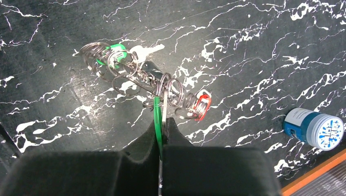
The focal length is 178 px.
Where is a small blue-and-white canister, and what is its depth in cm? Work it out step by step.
Location: (312, 130)
Edge pixels: (309, 144), (317, 111)
Size in the image = √((317 - 309)² + (144 - 111)²) = 34 px
Actual size ≈ 6.1 cm
Depth = focal length · actual size / size in the image = 178 · 6.1 / 34 = 31.9 cm
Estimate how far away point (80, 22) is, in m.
0.24
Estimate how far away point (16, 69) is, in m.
0.23
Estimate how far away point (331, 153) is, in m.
0.42
